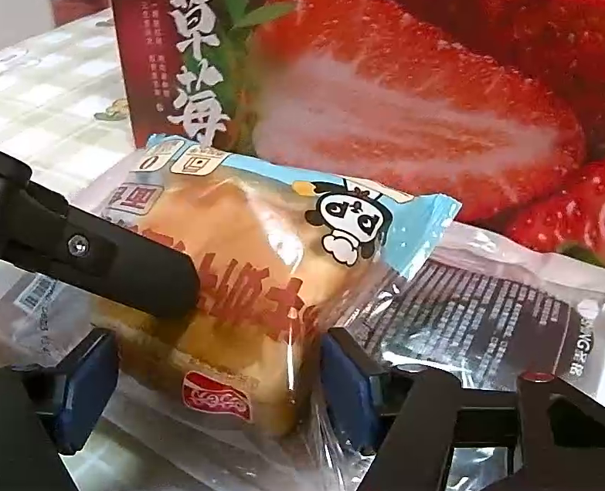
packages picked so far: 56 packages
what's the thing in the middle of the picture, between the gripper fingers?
a packaged bread or cake
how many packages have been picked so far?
56 packages
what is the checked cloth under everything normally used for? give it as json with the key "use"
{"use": "covering and protecting a table"}
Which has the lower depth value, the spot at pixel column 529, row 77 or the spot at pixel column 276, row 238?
The spot at pixel column 276, row 238.
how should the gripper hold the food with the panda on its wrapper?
gently, so it doesn't get squashed
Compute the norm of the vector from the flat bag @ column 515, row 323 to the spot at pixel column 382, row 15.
0.128 m.
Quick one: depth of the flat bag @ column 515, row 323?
0.199 m.
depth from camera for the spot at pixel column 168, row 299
0.140 m.
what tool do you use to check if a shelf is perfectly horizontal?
a spirit level
